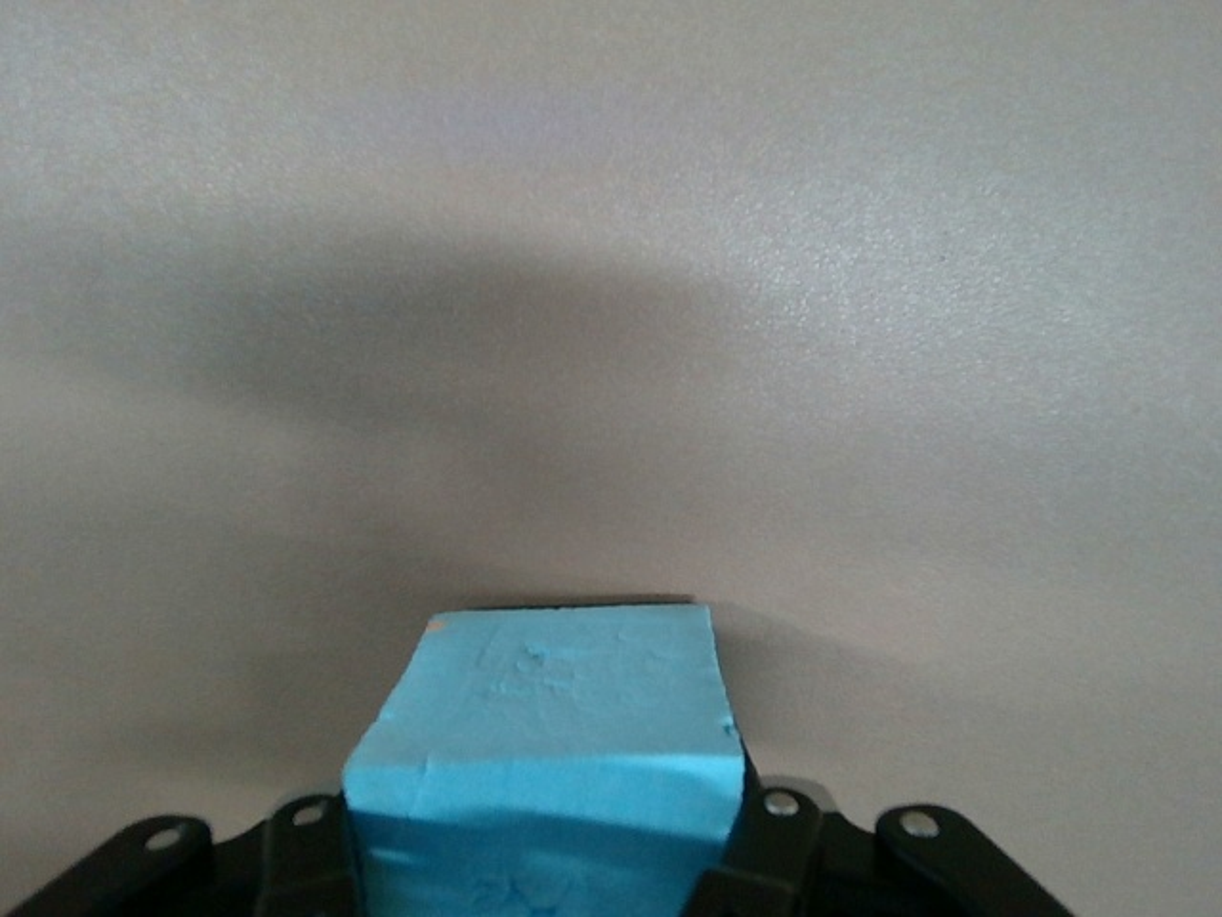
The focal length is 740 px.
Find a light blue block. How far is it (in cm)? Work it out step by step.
Pixel: (548, 765)
Edge pixels: (348, 761), (743, 761)
Apparent size = 743 - 348 = 395 px
True size ≈ 5.9 cm
Depth = focal length * true size / apparent size = 740 * 5.9 / 395 = 11.1 cm
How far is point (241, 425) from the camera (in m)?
0.16
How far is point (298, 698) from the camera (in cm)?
17.8
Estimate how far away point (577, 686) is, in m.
0.13
